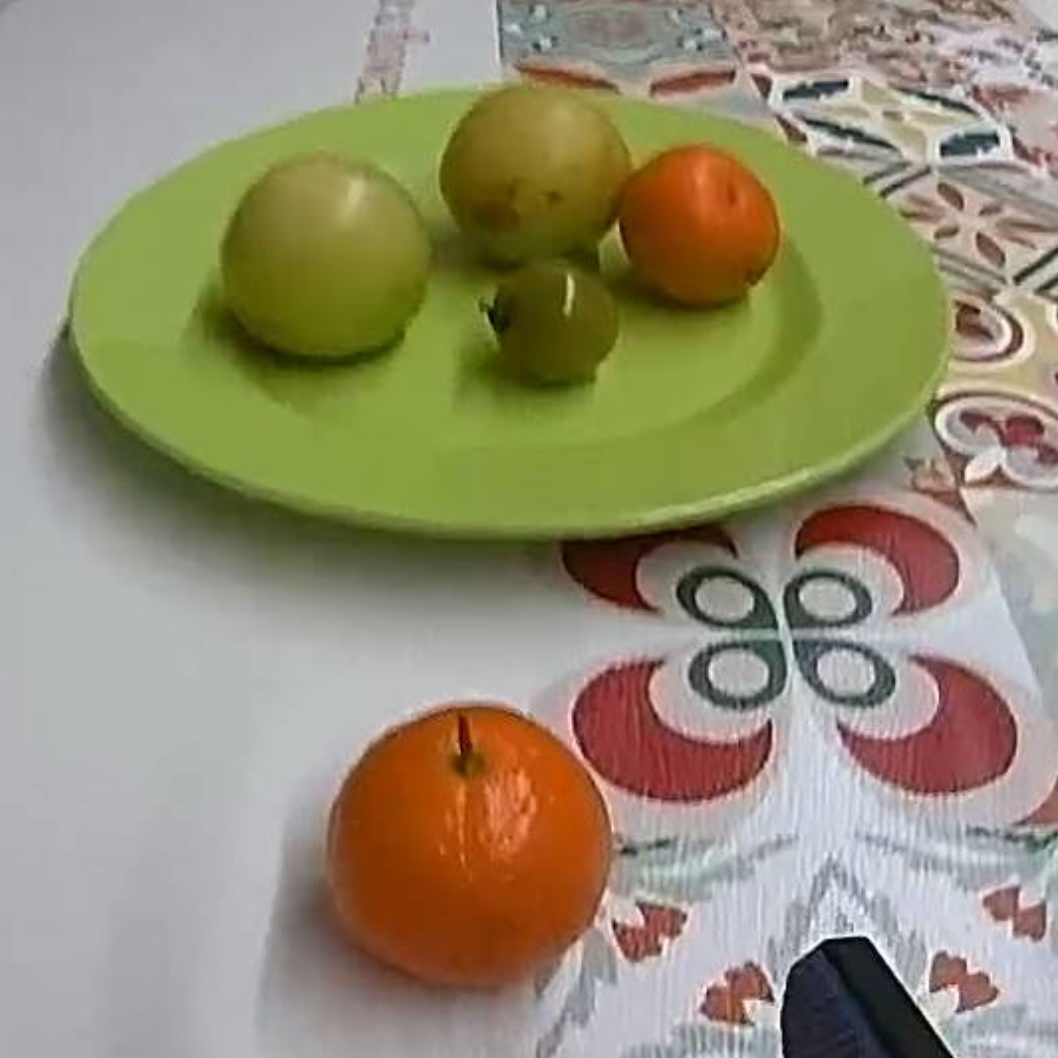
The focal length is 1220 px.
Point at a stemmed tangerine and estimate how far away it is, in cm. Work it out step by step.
Pixel: (467, 846)
Opposite edges: (326, 847), (614, 847)
Size in pixels = 614 - 326 = 288 px
Actual size ≈ 4.0 cm
Depth = focal length × actual size / size in pixels = 1220 × 4.0 / 288 = 16.9 cm
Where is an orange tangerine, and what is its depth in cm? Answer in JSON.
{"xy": [699, 223], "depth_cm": 27.3}
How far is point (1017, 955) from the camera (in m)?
0.171
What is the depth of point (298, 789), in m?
0.205
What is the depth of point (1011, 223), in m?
0.341
